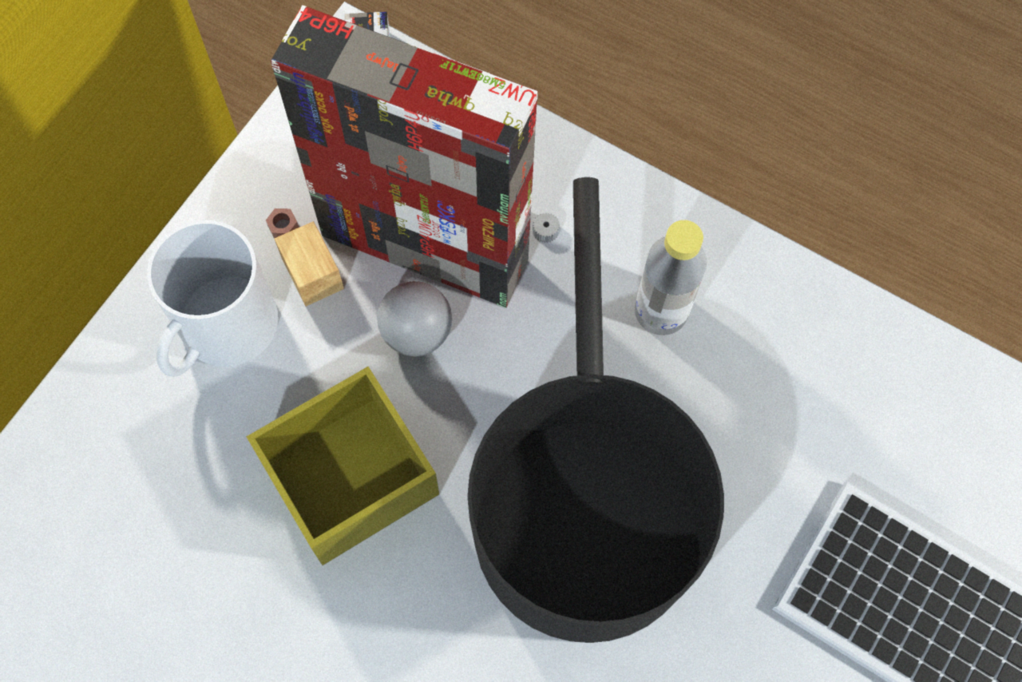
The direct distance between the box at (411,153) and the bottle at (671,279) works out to 24.4 centimetres.
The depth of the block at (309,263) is 112.7 centimetres.
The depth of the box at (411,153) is 95.7 centimetres.
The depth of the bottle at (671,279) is 104.7 centimetres.
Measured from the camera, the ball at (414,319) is 108.7 centimetres away.
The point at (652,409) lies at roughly 104.0 centimetres from the camera.
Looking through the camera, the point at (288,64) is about 91.4 centimetres away.
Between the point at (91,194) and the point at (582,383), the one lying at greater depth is the point at (91,194).
